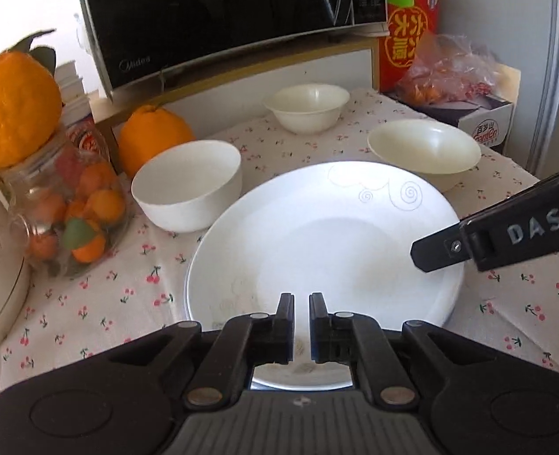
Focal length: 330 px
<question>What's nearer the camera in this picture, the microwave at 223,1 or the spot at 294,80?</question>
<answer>The microwave at 223,1.</answer>
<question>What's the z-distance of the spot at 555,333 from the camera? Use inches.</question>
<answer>About 6.5 in.</answer>
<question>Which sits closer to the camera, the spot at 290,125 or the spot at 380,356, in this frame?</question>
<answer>The spot at 380,356.</answer>
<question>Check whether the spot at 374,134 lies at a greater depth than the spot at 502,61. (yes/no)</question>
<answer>No.</answer>
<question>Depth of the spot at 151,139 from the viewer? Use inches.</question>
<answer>About 13.0 in.</answer>
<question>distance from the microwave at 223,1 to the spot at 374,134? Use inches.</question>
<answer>About 10.5 in.</answer>
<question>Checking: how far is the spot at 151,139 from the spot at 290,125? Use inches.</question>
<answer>About 7.0 in.</answer>
